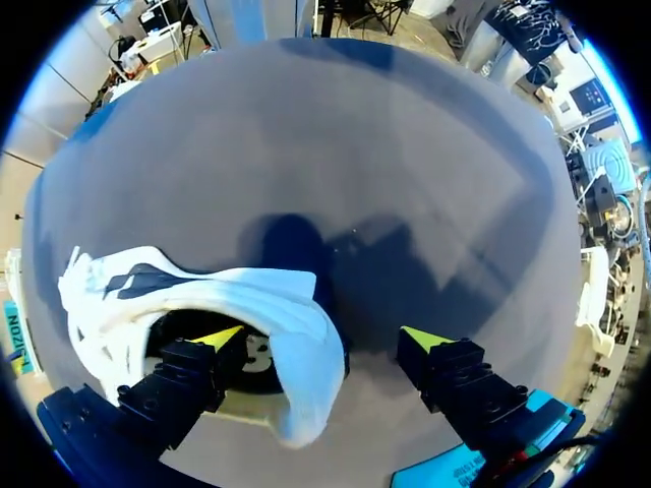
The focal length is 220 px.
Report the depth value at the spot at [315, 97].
18.2 centimetres
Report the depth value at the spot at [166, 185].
16.5 centimetres
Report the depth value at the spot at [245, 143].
17.4 centimetres
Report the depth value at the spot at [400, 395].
17.9 centimetres
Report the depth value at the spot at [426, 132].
19.2 centimetres
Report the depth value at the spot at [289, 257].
17.4 centimetres
